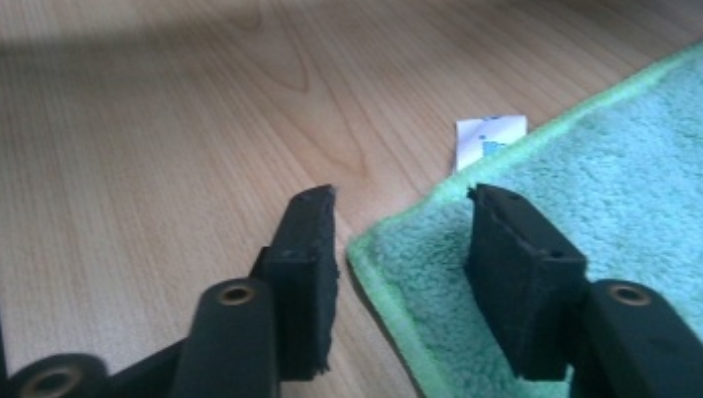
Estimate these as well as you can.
Which of pixel (247, 201) or pixel (675, 53) is the shorter distance from the camera?
Answer: pixel (247, 201)
Estimate the distance that separates pixel (520, 27) and pixel (526, 120).
Answer: 4.6 cm
In this photo, does pixel (25, 112) lie less than 20 cm from the point the shot was taken from? (Y/N)
Answer: Y
Can you see whether pixel (526, 120) or pixel (19, 93) is farther from the camera?
Answer: pixel (19, 93)
Between pixel (25, 112) and pixel (675, 53), what's the distance?
Answer: 22.3 cm
What's the additional depth of pixel (520, 27) compared with pixel (617, 221)?
Answer: 4.4 cm
